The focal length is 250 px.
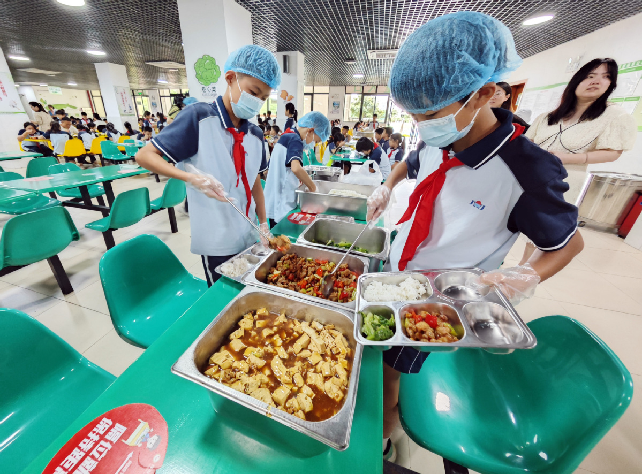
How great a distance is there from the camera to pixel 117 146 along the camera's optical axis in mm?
7648

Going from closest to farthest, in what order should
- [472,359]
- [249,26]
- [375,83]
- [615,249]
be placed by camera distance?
[472,359], [615,249], [249,26], [375,83]

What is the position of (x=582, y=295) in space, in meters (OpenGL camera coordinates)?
(3.25, -0.73, -3.07)

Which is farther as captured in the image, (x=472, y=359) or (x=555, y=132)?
(x=555, y=132)

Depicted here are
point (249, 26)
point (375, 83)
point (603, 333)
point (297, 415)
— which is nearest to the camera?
point (297, 415)

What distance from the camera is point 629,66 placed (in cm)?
451

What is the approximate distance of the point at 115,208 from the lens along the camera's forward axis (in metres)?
2.85

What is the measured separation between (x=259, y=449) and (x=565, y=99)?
408 cm

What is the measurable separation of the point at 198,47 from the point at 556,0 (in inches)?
240

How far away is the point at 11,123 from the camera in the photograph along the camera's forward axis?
303 inches

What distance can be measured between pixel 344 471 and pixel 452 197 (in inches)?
43.6

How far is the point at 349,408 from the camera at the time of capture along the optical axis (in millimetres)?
748

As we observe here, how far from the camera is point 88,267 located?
3.25 m

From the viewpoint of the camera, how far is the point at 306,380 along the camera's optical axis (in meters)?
0.98

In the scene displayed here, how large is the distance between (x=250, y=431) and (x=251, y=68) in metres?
1.81

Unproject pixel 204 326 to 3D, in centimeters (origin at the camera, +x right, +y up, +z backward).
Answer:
(-53, -41, -113)

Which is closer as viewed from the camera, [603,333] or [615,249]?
[603,333]

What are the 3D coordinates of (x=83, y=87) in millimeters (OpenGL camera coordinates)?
(-18730, 11791, -19516)

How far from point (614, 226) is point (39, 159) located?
10.8 meters

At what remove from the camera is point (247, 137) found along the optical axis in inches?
69.7

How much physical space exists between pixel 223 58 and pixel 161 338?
16.7 feet

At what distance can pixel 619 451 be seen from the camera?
1.61 metres

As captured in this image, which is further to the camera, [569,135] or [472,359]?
[569,135]
